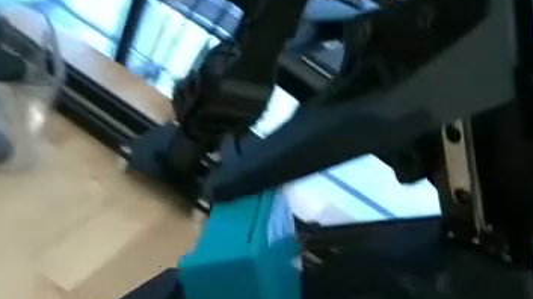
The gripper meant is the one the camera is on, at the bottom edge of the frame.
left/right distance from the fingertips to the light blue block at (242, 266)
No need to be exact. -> left 9 millimetres
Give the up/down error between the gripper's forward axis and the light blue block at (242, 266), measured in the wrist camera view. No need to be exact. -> up 13 millimetres
